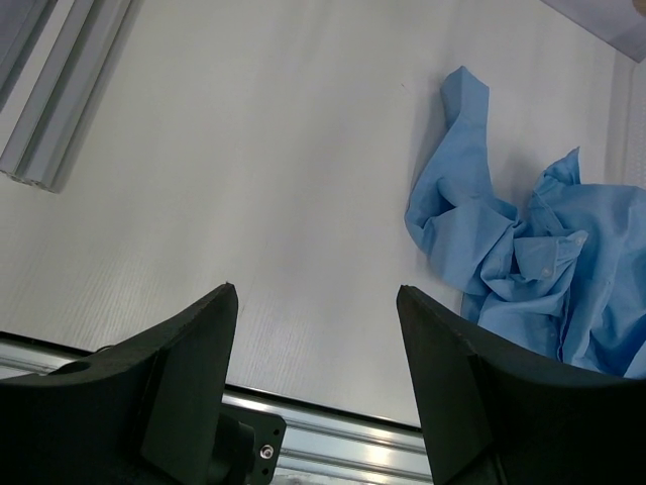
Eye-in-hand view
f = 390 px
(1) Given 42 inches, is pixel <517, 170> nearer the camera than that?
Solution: yes
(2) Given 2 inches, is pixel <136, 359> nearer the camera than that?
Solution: no
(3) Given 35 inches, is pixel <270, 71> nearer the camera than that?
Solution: yes
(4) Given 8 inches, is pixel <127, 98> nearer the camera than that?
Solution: no
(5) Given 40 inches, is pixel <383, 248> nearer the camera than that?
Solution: yes
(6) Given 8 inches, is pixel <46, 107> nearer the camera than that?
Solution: no
